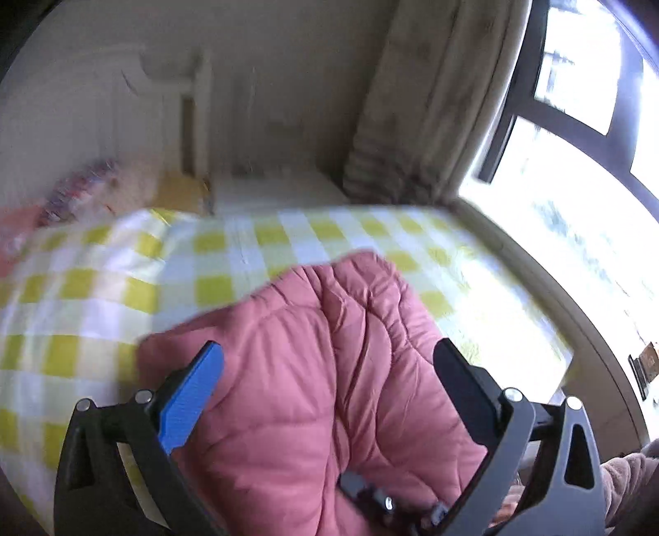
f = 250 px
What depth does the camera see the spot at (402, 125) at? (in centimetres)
90.1 centimetres
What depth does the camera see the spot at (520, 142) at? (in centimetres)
81.2 centimetres
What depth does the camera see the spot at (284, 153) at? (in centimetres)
117.1 centimetres
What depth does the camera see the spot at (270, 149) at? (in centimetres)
112.1 centimetres
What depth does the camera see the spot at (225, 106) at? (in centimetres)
87.3 centimetres
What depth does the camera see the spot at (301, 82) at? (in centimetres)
93.4 centimetres
